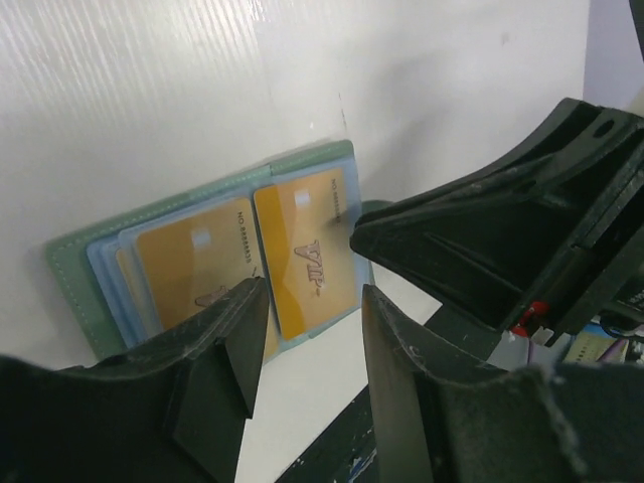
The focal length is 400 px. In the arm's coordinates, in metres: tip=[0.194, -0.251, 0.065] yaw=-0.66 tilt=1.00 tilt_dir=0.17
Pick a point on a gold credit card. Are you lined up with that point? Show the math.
Gold credit card: at (305, 230)
Where the gripper would land if lowered straight down: (232, 255)
Error right in the image ≈ 0.046 m
Error up in the image ≈ 0.006 m
Image right, in the arm's axes = (cos(yaw), sin(yaw)) = (cos(-0.66), sin(-0.66)) = (0.790, -0.613)
Image up, in the arm's axes = (-sin(yaw), cos(yaw)) = (0.613, 0.790)
Move = error right × image right + error up × image up = 0.046 × (0.790, -0.613) + 0.006 × (0.613, 0.790) = (0.040, -0.023) m
New position = tip + move = (0.194, -0.251) + (0.040, -0.023) = (0.234, -0.274) m
Distance to move = √(0.040² + (-0.023)²) = 0.046 m
Lined up (within 0.02 m)? 0.046 ≥ 0.02, so no
